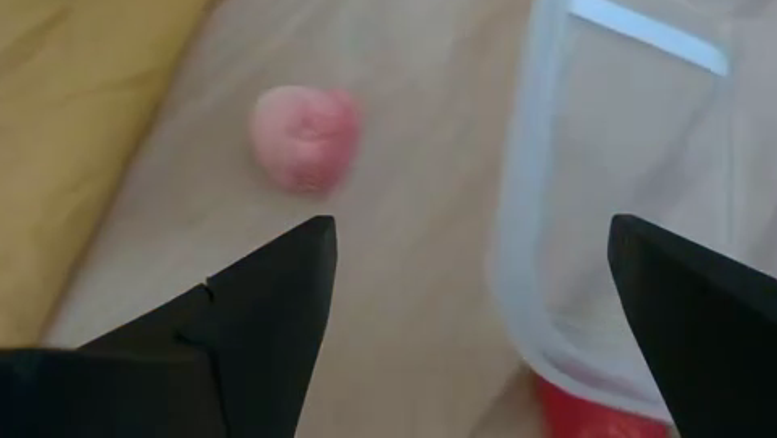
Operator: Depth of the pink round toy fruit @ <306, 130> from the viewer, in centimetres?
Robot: 13.7
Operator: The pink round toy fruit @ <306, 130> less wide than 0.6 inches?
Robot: Nope
